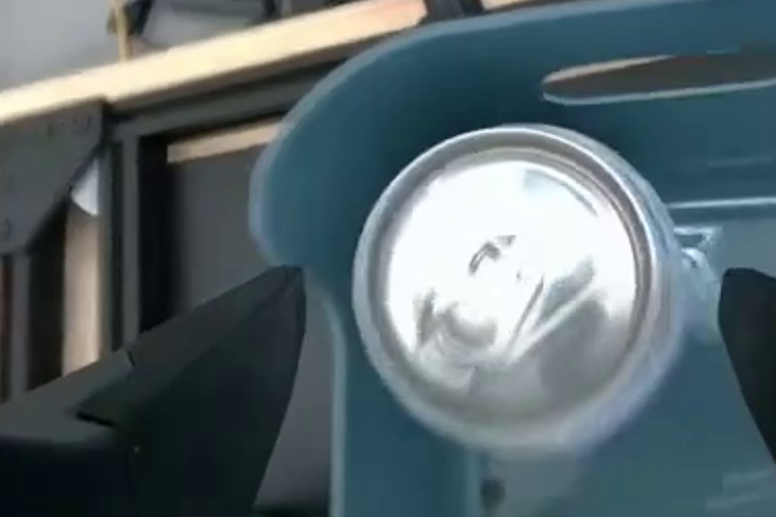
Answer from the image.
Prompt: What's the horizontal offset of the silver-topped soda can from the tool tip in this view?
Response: left 0.3cm

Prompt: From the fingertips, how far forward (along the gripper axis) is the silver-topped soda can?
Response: 2.2cm

